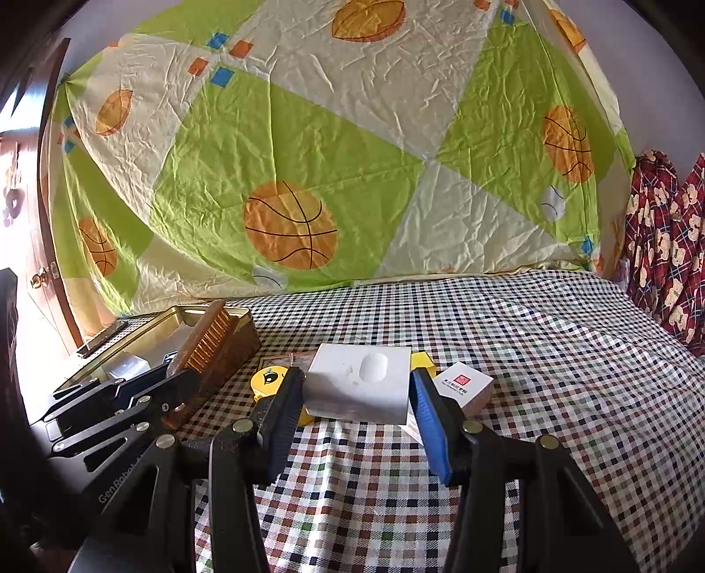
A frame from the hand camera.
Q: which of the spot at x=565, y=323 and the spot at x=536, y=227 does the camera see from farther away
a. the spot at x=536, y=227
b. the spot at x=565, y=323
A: a.
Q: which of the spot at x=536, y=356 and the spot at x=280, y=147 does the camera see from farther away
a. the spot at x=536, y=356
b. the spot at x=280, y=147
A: b.
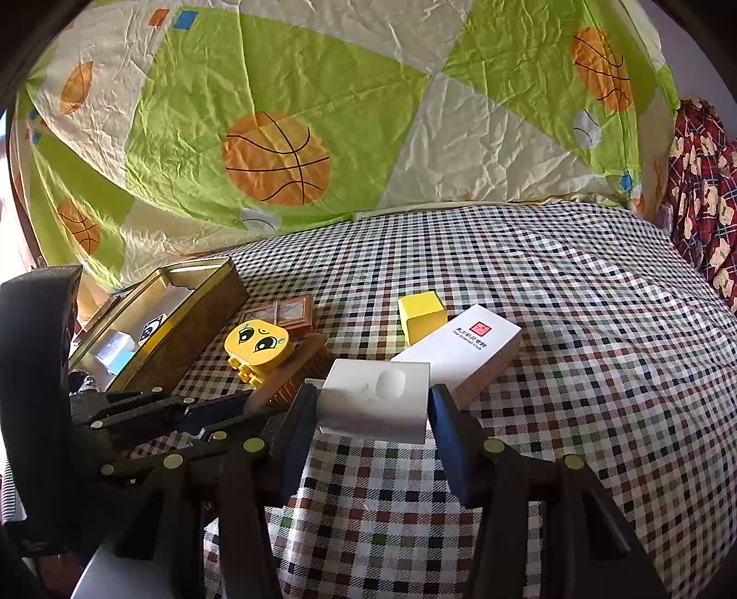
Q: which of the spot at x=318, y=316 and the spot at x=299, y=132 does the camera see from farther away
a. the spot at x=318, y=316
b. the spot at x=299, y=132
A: b.
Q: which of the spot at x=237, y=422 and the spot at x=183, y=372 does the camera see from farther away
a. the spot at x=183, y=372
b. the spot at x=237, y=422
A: a.
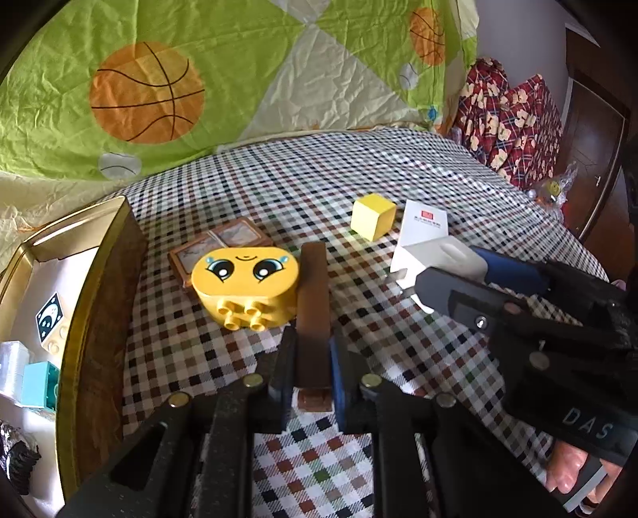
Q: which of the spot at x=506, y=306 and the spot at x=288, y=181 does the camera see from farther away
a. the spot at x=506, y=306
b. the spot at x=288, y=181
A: b.
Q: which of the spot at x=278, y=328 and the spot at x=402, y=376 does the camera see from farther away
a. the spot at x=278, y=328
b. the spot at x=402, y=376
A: a.
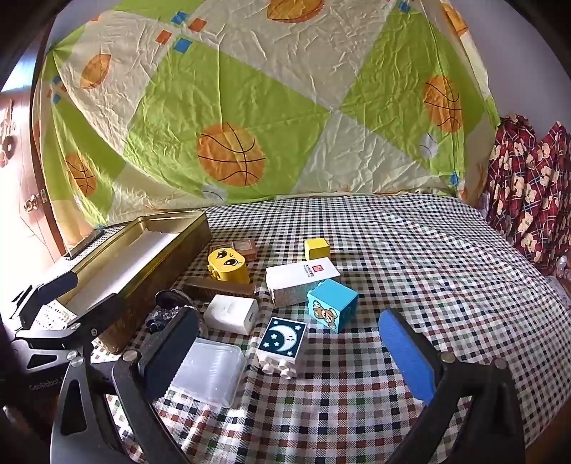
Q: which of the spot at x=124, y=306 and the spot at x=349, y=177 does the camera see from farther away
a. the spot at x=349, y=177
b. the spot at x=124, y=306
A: a.
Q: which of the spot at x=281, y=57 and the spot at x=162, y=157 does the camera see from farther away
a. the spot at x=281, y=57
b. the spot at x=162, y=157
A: b.
